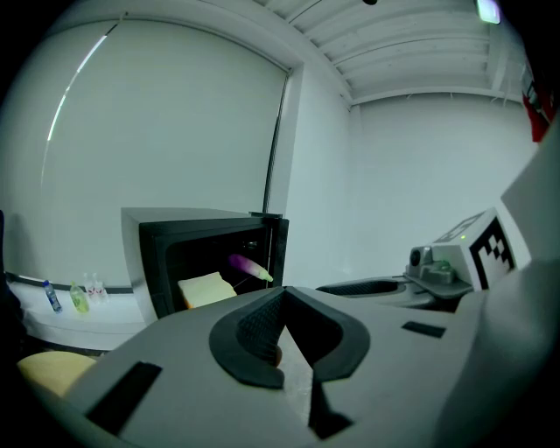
I want the one farther from the camera, the spot at column 262, row 178 or the spot at column 336, row 235.
=> The spot at column 336, row 235.
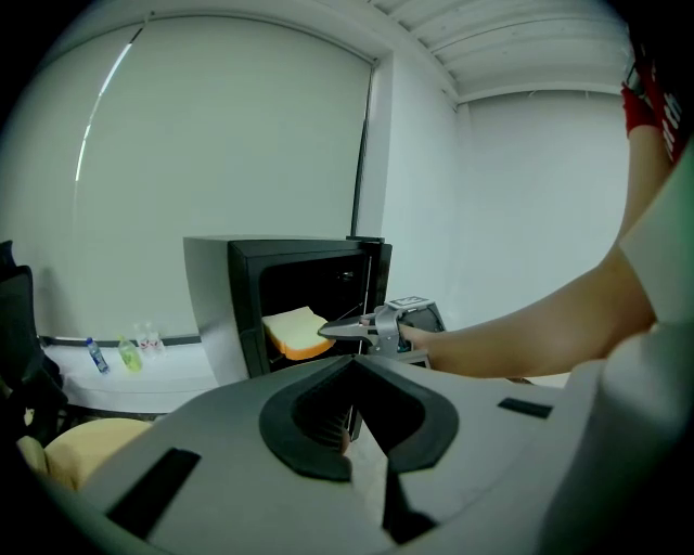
I want the one farther from the camera, the spot at column 261, row 366 or the spot at column 473, row 192.
=> The spot at column 473, row 192.
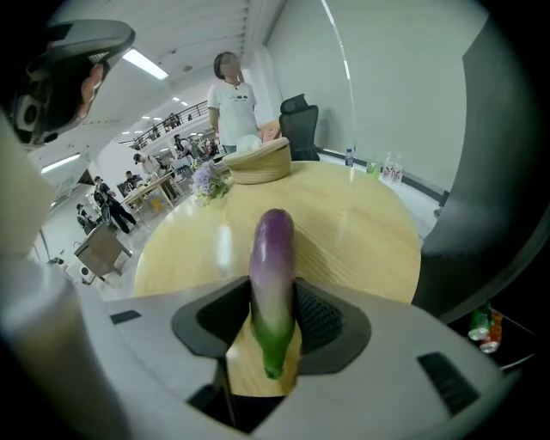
I want the one farther from the camera, the spot at column 294, row 104 or the spot at column 386, row 200.
=> The spot at column 294, row 104.
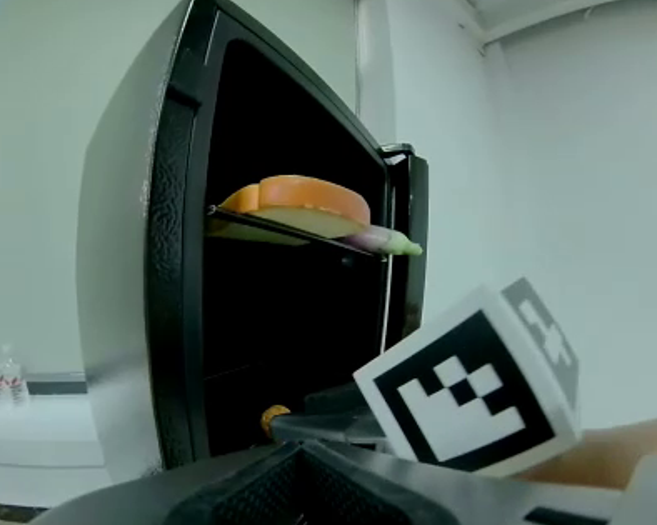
I want the one farther from the camera, the spot at column 339, row 389 or the spot at column 337, row 455.
=> The spot at column 339, row 389.
